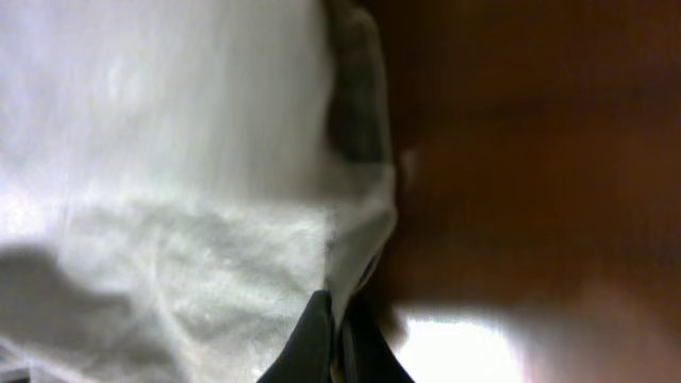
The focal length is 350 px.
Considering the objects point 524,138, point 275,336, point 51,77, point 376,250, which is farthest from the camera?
point 51,77

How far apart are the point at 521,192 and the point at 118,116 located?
0.14m

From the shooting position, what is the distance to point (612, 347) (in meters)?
0.08

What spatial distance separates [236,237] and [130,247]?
6.2cm

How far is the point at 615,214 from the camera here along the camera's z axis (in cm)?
6.9

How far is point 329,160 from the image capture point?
0.311 feet

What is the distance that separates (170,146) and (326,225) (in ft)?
0.21

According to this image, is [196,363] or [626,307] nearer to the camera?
[626,307]

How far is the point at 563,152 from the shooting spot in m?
0.07

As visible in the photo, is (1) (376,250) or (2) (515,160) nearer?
(2) (515,160)

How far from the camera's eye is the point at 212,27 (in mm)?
97

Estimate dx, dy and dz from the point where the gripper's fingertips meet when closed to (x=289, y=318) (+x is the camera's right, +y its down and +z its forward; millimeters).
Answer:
(-15, 7, 18)

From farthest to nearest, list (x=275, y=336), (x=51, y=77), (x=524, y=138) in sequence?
(x=51, y=77) > (x=275, y=336) > (x=524, y=138)

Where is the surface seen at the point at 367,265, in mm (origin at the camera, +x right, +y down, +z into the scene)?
(8, 21, 97)

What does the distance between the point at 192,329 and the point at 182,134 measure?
3.02 inches

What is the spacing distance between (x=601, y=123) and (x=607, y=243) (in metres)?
0.03

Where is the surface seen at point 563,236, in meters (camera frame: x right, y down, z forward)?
(0.049, 0.010, 0.075)

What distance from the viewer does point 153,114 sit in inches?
4.68

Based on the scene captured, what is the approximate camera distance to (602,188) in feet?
0.23

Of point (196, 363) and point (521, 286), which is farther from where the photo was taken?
point (196, 363)

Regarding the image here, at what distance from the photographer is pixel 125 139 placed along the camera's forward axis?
12.9 cm

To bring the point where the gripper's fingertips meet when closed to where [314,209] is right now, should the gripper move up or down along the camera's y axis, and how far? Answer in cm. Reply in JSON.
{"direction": "up", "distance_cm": 2.9}

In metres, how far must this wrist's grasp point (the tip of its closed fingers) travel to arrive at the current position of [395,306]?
0.02

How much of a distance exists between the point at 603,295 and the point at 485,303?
25 mm

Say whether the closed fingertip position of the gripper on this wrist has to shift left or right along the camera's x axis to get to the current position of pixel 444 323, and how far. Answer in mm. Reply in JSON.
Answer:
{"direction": "right", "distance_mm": 29}

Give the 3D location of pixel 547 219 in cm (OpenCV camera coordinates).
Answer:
(4.6, 0.6, 7.5)

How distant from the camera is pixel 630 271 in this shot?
7.1 centimetres
